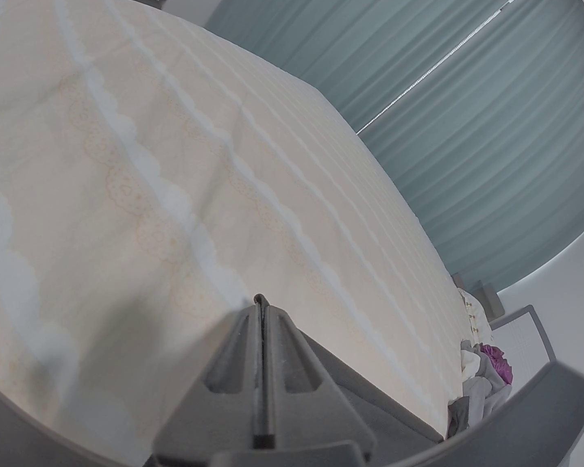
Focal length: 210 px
Between the surface at (250, 41) and the surface at (248, 76), what's closest to the camera?
Answer:
Out of the surface at (250, 41) and the surface at (248, 76), closest to the camera is the surface at (248, 76).
For the surface at (422, 221) and the surface at (171, 244), whose distance to the camera is larger?
Answer:
Ranking the surface at (422, 221) and the surface at (171, 244) by depth, the farther comes out as the surface at (422, 221).
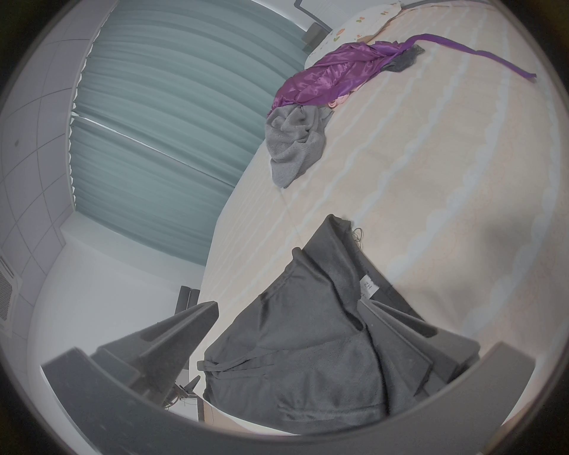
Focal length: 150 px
Between the surface at (265, 256) and the surface at (204, 126), what's closest to the camera?
Answer:
Out of the surface at (265, 256) and the surface at (204, 126), closest to the camera is the surface at (265, 256).
For the surface at (178, 226) and the surface at (322, 291), whose distance to the camera is larger?
Answer:
Ranking the surface at (178, 226) and the surface at (322, 291) by depth, the farther comes out as the surface at (178, 226).
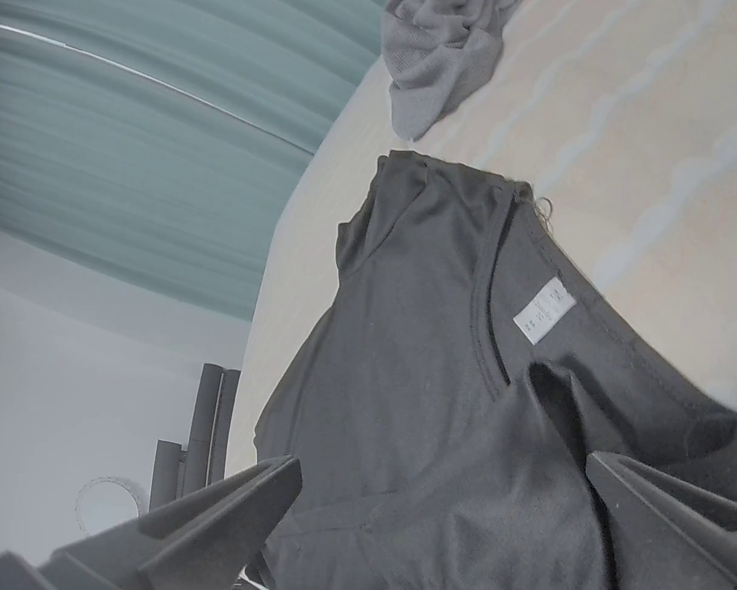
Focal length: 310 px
Between the surface at (476, 551) and the surface at (264, 140), what's closest to the camera?
Answer:
Out of the surface at (476, 551) and the surface at (264, 140), closest to the camera is the surface at (476, 551).
For the surface at (457, 93) and the surface at (323, 273), whose distance to the camera is larger?
Answer:
Ranking the surface at (457, 93) and the surface at (323, 273) by depth, the farther comes out as the surface at (323, 273).
